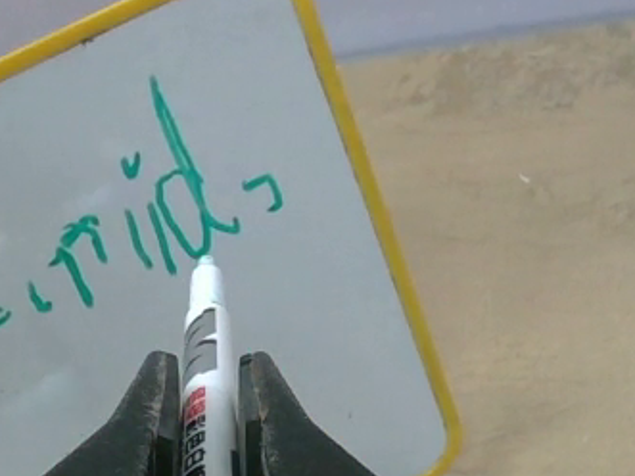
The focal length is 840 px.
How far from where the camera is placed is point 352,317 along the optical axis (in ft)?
0.870

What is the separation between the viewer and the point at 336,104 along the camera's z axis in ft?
0.816

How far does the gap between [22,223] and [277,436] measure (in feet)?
0.483

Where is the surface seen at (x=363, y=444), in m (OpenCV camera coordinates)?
(0.015, 0.071, 0.287)

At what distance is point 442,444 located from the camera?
0.297 meters

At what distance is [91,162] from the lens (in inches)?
9.02

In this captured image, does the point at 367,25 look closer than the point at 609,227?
No

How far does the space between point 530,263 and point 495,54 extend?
0.627ft

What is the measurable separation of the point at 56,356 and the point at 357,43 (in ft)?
1.442

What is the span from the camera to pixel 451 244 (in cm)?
44.6

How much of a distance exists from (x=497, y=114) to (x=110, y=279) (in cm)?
33.6

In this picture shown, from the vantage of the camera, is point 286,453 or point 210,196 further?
point 210,196

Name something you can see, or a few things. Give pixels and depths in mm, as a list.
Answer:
- whiteboard (25, 214): 228 mm
- white marker (202, 444): 119 mm

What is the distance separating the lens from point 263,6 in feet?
0.791

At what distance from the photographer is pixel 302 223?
251 mm

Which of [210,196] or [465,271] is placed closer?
[210,196]

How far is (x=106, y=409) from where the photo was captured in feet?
0.837

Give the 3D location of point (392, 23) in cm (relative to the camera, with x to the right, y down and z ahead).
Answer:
(5.1, -15.4, 62.1)
